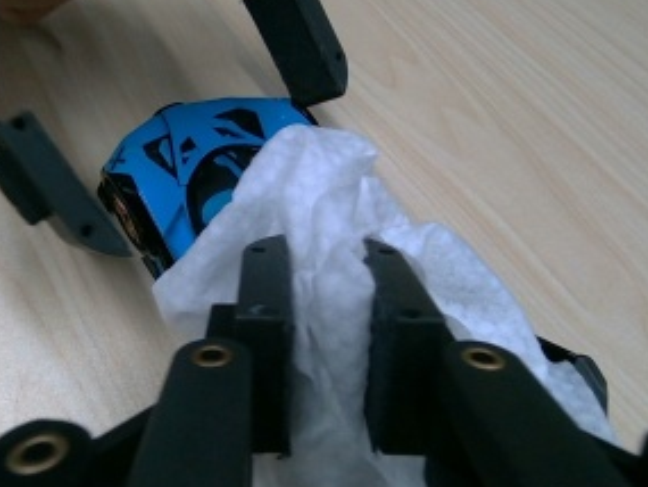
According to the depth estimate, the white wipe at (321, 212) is 84 mm from the camera.
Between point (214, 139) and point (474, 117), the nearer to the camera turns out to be point (214, 139).
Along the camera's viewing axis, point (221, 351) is 62 mm out.
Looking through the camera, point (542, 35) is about 262 mm away.
